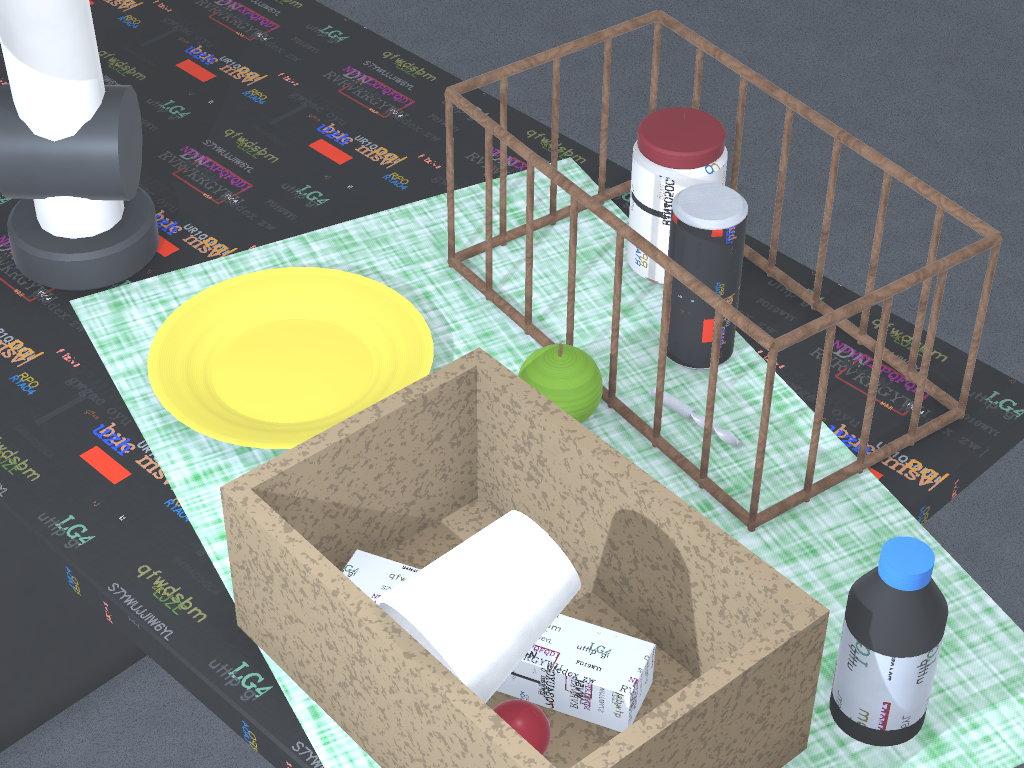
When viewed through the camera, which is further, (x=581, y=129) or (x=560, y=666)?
(x=581, y=129)

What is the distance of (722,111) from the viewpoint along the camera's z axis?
3408mm

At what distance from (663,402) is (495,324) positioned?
15.2cm

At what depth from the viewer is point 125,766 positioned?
2298 mm

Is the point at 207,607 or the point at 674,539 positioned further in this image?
the point at 207,607

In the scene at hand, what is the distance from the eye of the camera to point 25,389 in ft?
4.52

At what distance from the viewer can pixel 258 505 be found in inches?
43.94

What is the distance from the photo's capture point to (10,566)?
7.124 feet

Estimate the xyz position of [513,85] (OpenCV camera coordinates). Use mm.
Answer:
(3, -541, 3470)

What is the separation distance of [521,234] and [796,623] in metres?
0.55

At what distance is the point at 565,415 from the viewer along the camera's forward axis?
117.8cm

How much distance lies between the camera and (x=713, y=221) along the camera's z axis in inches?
51.60

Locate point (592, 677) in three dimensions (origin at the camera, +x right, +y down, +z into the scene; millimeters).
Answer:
(47, 172, 1124)

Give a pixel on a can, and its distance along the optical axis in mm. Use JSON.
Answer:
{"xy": [710, 259], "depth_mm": 1327}

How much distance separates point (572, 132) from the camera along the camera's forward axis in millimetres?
3354

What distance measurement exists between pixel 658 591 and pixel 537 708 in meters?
0.11

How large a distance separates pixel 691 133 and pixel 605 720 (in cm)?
47.8

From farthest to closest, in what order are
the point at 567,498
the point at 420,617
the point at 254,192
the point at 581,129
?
1. the point at 581,129
2. the point at 254,192
3. the point at 567,498
4. the point at 420,617
